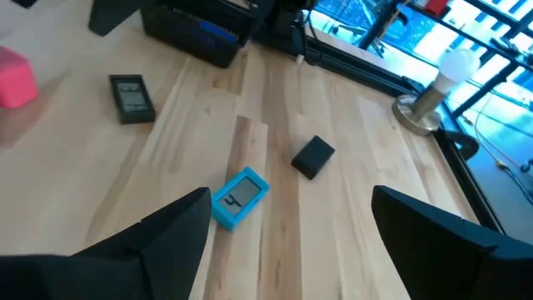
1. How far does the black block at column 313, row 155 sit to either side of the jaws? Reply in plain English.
For the fingers to line up with the black block at column 313, row 155, the hand should shift 1.6 inches right.
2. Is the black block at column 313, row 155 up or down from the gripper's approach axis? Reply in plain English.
In the gripper frame, pointing straight at the black block at column 313, row 155 requires the gripper to move down.
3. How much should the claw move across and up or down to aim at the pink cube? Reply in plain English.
To center the pink cube on the tool axis, the gripper moves 9.5 inches left and 0.8 inches up.
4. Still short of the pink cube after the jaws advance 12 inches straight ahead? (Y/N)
N
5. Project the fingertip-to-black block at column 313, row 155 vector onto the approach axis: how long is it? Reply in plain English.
The black block at column 313, row 155 lies ahead of the gripper tips, along the gripper axis, by 8.9 inches.
